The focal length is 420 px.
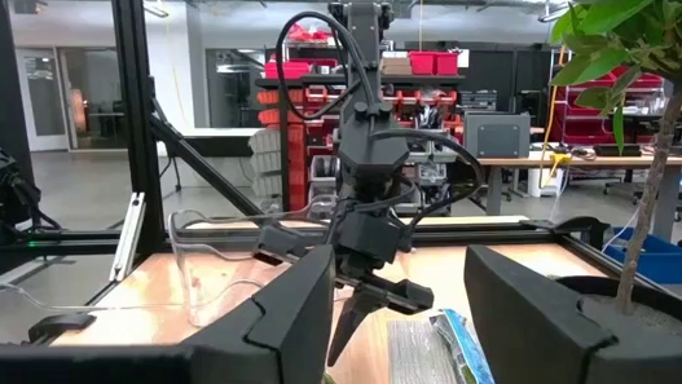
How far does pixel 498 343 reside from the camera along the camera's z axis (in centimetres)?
8.4

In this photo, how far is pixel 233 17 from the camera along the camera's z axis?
471.2cm

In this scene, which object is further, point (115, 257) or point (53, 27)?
point (53, 27)

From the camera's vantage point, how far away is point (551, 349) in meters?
0.066

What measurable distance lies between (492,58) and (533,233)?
3.465 m

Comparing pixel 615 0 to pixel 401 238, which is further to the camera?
pixel 401 238

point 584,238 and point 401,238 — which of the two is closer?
point 401,238

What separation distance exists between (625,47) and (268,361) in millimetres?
295

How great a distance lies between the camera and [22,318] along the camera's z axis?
496 millimetres

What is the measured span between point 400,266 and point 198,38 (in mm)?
4711

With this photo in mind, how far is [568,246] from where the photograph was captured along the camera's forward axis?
76.8 cm

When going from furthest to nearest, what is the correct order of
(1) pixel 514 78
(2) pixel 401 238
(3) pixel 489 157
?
(1) pixel 514 78 > (3) pixel 489 157 > (2) pixel 401 238

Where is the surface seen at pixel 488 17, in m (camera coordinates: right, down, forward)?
(1.614, -1.910, 4.462)

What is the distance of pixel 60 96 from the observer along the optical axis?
4564 millimetres

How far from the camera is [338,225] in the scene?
1.292 feet

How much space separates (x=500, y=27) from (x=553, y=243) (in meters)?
4.365

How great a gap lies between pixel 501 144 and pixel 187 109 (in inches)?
143.83

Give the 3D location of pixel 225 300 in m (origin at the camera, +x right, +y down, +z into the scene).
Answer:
(-0.148, 0.141, 0.548)

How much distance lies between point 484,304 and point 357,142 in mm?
308

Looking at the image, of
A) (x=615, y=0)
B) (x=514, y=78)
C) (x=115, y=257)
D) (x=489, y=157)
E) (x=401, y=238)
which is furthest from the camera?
(x=514, y=78)

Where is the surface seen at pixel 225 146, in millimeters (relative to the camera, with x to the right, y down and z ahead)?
(-959, -380, 3539)

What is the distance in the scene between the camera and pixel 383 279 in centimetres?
40.8

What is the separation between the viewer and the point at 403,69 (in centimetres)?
244.4
